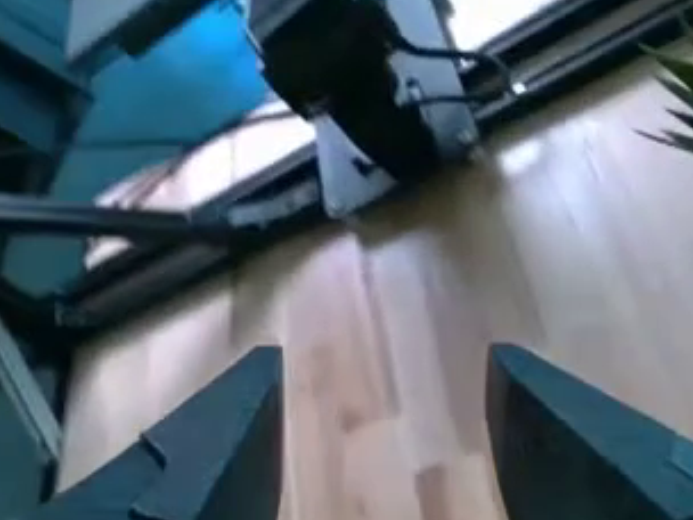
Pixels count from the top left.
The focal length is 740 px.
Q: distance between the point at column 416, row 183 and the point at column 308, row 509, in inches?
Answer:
9.5 in
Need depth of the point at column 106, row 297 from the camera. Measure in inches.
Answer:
26.5 in
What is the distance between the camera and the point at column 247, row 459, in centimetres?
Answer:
7.4 cm
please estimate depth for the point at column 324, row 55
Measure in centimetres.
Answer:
46.6 cm
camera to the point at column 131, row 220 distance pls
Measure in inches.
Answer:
22.6 in
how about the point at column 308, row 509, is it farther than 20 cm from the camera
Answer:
Yes
